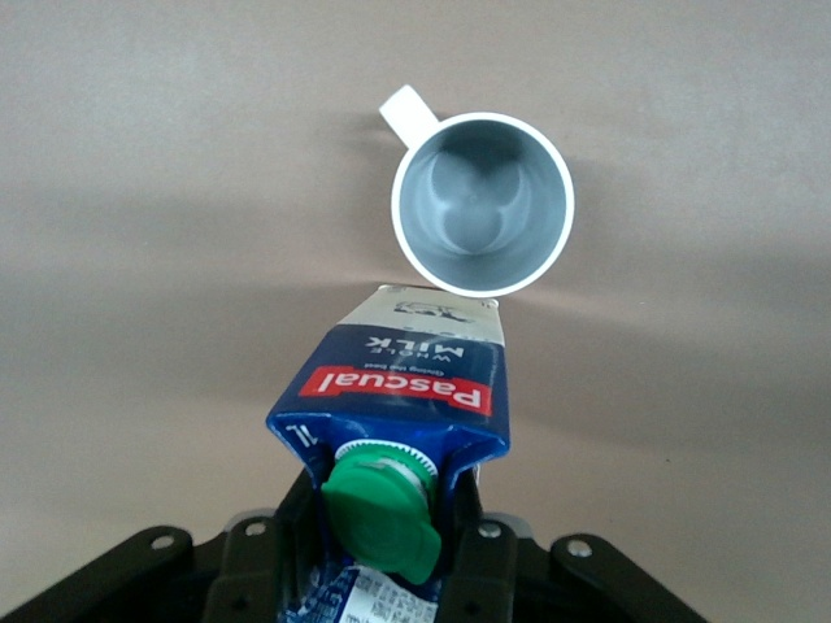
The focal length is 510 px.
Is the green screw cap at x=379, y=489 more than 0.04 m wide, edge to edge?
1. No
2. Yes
1
